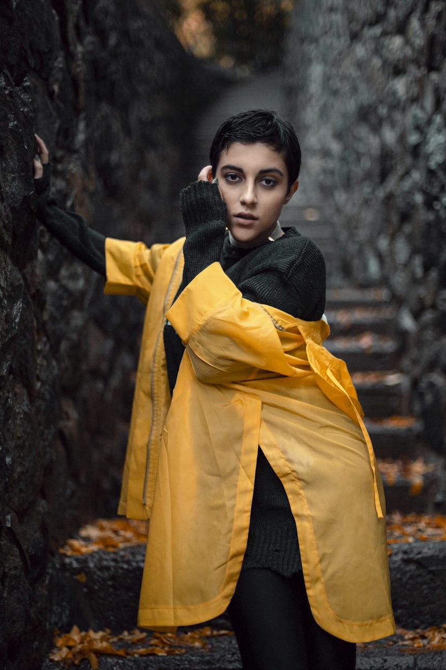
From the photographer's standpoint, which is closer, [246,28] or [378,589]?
[378,589]

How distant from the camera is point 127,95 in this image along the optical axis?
159 inches

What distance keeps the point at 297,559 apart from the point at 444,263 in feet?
6.73

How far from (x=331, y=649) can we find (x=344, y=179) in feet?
14.0

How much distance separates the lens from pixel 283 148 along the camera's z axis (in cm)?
176

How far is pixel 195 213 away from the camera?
1.71m

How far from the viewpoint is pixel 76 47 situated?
2.72 m

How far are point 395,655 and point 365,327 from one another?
2344 mm

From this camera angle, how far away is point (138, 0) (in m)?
4.40

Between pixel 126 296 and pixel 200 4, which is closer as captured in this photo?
pixel 126 296

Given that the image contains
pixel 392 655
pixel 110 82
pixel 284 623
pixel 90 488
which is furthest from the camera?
pixel 110 82

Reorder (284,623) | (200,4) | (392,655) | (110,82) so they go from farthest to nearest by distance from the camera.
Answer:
(200,4)
(110,82)
(392,655)
(284,623)

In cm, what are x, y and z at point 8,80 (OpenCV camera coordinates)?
(-55, -65, 178)

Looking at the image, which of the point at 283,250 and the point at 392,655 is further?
the point at 392,655

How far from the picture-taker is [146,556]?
5.41ft

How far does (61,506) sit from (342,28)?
4562 mm

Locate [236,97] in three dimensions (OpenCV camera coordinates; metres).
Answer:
(0.19, -3.45, 10.03)

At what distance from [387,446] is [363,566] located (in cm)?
207

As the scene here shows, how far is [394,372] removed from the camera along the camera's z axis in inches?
157

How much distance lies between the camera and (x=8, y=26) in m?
1.75

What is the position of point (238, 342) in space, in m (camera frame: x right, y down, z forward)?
(0.04, 0.02, 1.56)

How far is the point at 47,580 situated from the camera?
2217 mm

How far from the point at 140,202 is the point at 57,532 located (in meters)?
2.53
